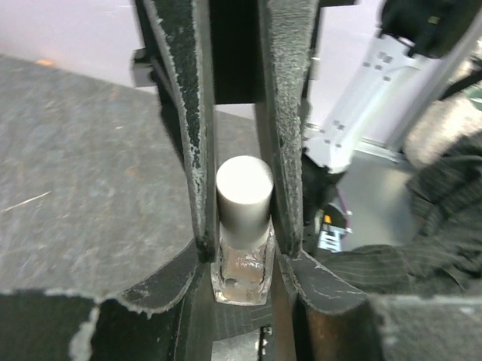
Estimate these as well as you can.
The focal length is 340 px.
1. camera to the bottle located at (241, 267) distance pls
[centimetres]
11.8
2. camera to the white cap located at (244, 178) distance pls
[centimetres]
9.0
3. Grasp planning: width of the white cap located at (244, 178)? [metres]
0.014
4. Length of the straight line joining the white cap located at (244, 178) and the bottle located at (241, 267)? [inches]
1.7
